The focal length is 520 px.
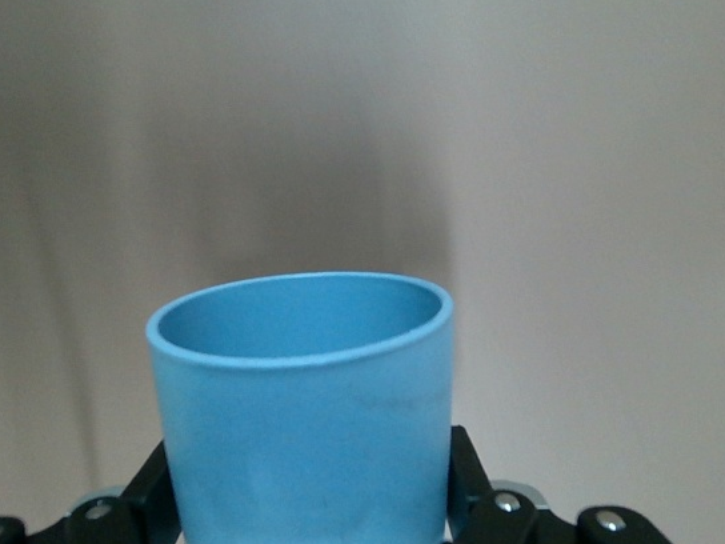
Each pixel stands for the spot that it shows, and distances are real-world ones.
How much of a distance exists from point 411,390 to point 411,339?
0.042ft

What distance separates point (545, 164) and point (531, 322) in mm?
70

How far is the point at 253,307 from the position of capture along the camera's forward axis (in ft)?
0.552

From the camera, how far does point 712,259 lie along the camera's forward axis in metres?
0.227

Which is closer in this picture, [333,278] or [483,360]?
[333,278]

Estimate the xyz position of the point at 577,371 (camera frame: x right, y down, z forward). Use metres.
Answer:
(0.095, 0.044, 0.228)

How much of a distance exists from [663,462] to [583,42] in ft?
0.619

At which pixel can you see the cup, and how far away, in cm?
(303, 422), 11.1 cm

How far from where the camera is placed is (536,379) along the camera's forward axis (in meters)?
0.229

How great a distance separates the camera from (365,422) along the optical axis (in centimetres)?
11.6

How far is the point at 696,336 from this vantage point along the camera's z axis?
0.743ft

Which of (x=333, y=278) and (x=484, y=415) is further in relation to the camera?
(x=484, y=415)

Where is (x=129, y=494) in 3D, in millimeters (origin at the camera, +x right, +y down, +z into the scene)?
(-55, 52, 121)

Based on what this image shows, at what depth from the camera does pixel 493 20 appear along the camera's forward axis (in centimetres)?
23.2

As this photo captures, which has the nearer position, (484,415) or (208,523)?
(208,523)

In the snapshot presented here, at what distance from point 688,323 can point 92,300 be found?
0.883ft

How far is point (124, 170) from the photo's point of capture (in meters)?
0.238

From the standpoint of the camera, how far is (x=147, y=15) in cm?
23.6
